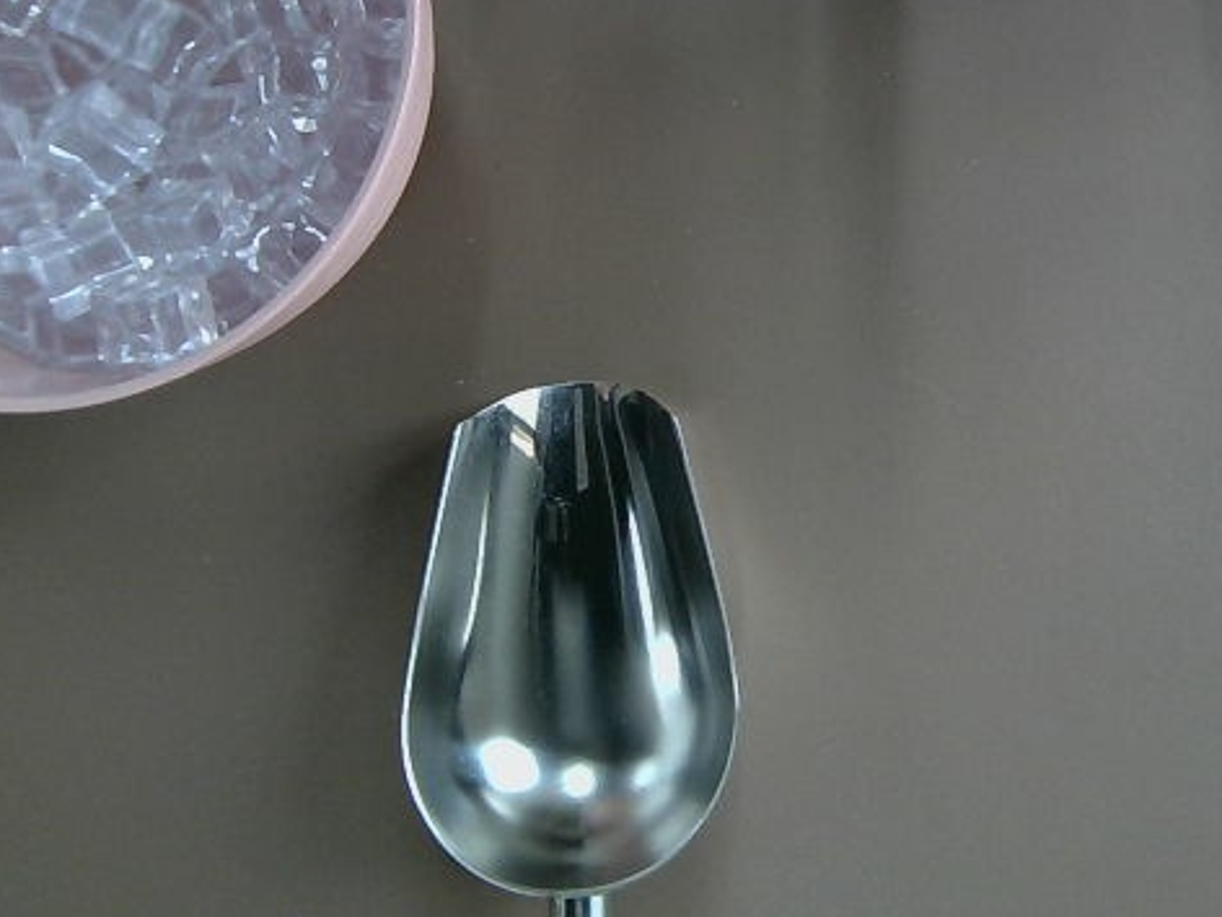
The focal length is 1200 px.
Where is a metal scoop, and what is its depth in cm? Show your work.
Pixel: (570, 716)
Opposite edges: (547, 896), (610, 387)
Size in pixels = √((610 − 547)² + (896 − 387)²) = 513 px
Real size ≈ 14.7 cm
Distance = focal length × real size / size in pixels = 1200 × 14.7 / 513 = 34.4 cm
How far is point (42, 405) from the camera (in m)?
0.301
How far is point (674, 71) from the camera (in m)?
0.396
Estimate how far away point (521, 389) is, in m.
0.389
